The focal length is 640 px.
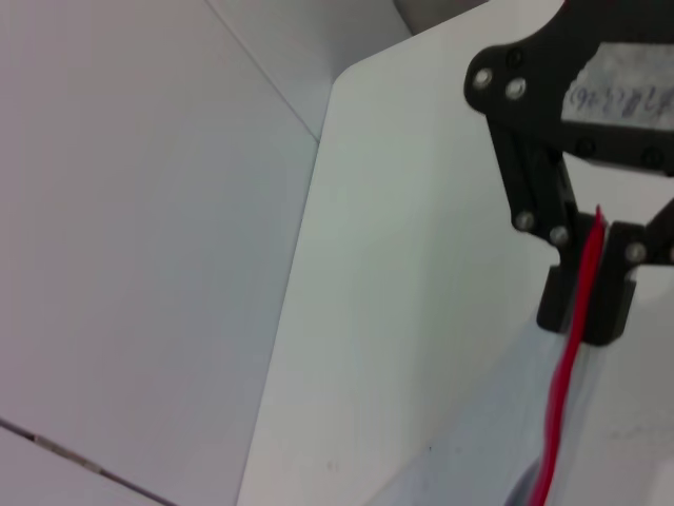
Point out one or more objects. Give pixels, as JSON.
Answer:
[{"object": "zipper", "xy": [574, 349]}]

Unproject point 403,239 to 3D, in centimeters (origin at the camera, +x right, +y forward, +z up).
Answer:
(6.0, 51.6, 1.3)

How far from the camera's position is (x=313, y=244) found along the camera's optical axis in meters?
0.580

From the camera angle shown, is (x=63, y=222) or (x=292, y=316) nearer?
(x=63, y=222)

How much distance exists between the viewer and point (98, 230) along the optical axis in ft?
1.329

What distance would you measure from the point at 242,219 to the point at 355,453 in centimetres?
21.3

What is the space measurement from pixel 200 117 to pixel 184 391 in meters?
0.218

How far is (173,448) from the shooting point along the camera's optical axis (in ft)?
1.369

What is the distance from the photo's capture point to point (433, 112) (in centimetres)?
59.2

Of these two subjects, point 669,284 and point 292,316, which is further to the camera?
point 292,316

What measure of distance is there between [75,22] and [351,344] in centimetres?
29.2

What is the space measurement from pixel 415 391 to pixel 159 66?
304 mm

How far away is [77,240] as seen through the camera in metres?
0.390

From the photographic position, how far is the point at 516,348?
0.399 meters

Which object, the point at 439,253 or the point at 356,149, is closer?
the point at 439,253

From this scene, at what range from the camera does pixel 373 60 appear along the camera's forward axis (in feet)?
2.348

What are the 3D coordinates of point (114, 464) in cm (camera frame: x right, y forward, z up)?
(-12.6, 37.9, -12.2)

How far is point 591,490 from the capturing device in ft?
1.079
